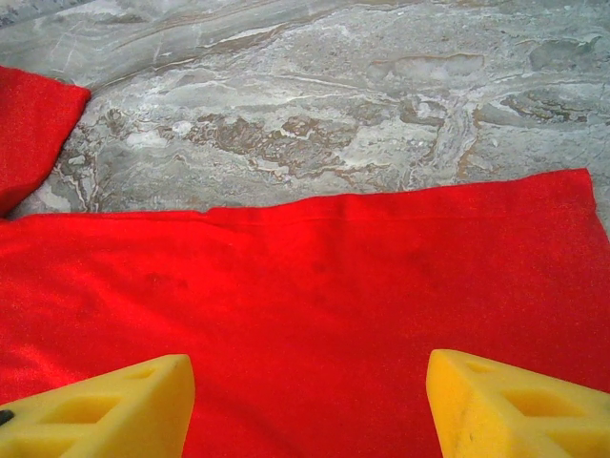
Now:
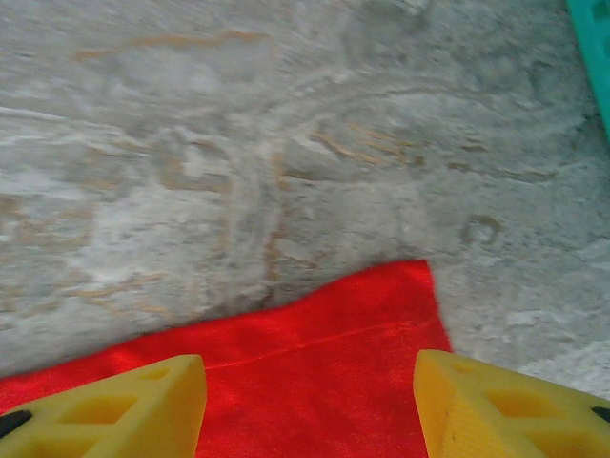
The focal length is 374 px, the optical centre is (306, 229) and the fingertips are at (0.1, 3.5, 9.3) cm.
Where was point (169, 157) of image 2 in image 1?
[409, 107]
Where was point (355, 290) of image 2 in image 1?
[525, 186]
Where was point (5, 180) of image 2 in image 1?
[316, 112]
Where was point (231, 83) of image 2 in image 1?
[455, 76]
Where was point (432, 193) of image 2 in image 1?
[591, 138]
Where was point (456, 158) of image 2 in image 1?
out of view
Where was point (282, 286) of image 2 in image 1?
[468, 182]
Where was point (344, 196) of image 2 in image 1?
[521, 134]
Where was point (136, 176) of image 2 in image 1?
[388, 115]
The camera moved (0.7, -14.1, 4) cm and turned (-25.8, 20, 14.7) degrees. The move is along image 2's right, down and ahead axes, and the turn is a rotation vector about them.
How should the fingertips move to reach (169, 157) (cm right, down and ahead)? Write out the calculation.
In image 1: (409, 107)
Lens distortion: small
Without the rotation = (409, 107) rotated by (25.8, -20, -14.7) degrees = (215, -137)
Shift in y = -137 - 157 = -294 px
Pixels from centre = -137 - 229 = -366 px
Depth = (focal length * move down - pixels from centre * move ahead) / shift = (374 * (-14.1) - (-366) * 4) / (-294) = (-5273.4 - (-1464)) / (-294) = -3809.4 / (-294) = 13.0 cm
Right of the camera = (x - centre x) * depth / focal length = (169 - 306) * 13.0 / 374 = -4.8 cm
Down from the camera = (y - centre y) * depth / focal length = (157 - 229) * 13.0 / 374 = -2.5 cm
Offset = (right, down, depth) - fingertips = (-4.8, -2.5, 13.0) - (0.1, 3.5, 9.3) = (-4.9, -6.0, 3.7) cm
If I closed now, would that point be between the fingertips? no
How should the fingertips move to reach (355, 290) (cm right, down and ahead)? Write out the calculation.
In image 1: (525, 186)
Lens distortion: small
Without the rotation = (525, 186) rotated by (25.8, -20, -14.7) degrees = (358, -33)
Shift in y = -33 - 290 = -323 px
Pixels from centre = -33 - 229 = -262 px
Depth = (focal length * move down - pixels from centre * move ahead) / shift = (374 * (-14.1) - (-262) * 4) / (-323) = (-5273.4 - (-1048)) / (-323) = -4225.4 / (-323) = 13.1 cm
Right of the camera = (x - centre x) * depth / focal length = (355 - 306) * 13.1 / 374 = 1.7 cm
Down from the camera = (y - centre y) * depth / focal length = (290 - 229) * 13.1 / 374 = 2.1 cm
Offset = (right, down, depth) - fingertips = (1.7, 2.1, 13.1) - (0.1, 3.5, 9.3) = (1.6, -1.4, 3.8) cm
If I closed now, would that point be between the fingertips? no
